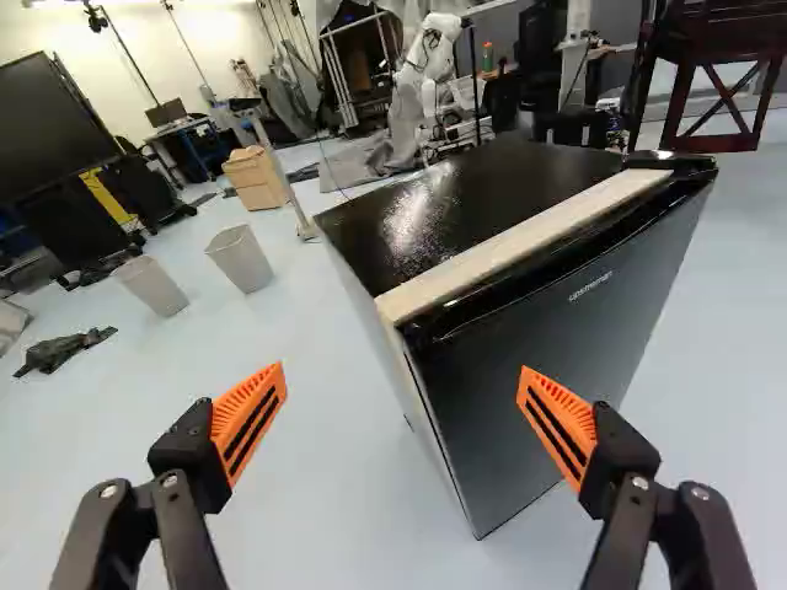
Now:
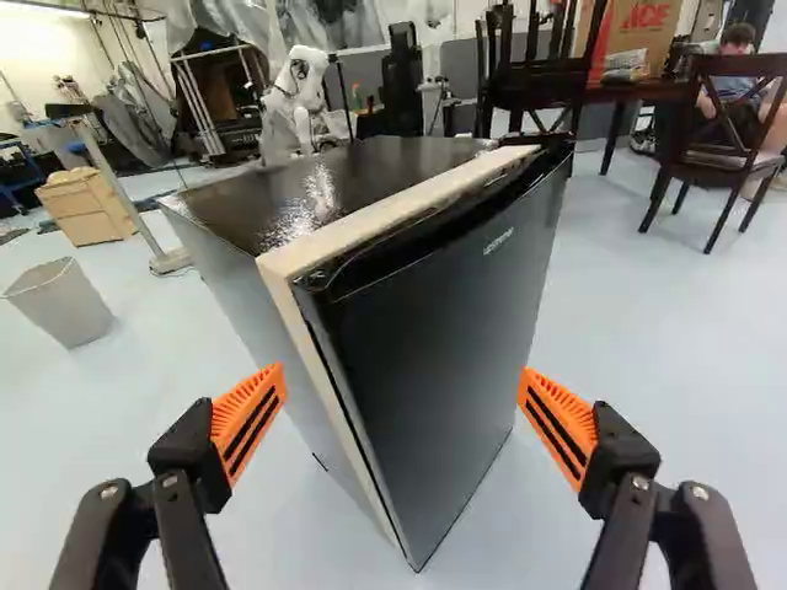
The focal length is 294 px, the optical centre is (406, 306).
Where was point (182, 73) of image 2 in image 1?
[327, 48]
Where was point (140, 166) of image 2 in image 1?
[292, 138]
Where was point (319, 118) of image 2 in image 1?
[446, 86]
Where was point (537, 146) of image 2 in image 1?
[667, 174]
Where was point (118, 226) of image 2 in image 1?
[277, 196]
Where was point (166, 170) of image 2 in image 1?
[311, 142]
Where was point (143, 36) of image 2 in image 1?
[297, 13]
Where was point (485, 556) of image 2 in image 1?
[543, 549]
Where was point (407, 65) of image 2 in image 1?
[552, 15]
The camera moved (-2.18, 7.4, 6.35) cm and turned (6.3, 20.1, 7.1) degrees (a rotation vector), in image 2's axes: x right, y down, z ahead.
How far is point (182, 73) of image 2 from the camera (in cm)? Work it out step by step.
Same point in image 1: (327, 48)
Lens distortion: too large to triangulate
Estimated depth ≈ 394.9 cm
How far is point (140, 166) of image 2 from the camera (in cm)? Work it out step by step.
Same point in image 1: (292, 138)
Lens distortion: small
With the camera's turn undone = (292, 138) rotated by (-6.3, -20.1, -7.1) degrees = (136, 169)
Disparity in x = 136 − 140 = -4 px, too small to triangulate
Estimated depth ≈ 593.8 cm
